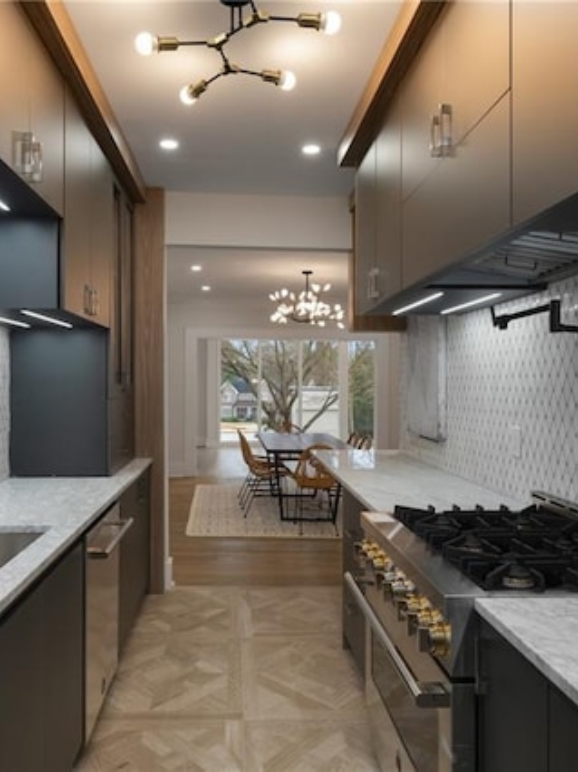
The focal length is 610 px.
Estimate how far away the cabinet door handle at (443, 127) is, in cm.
187.9
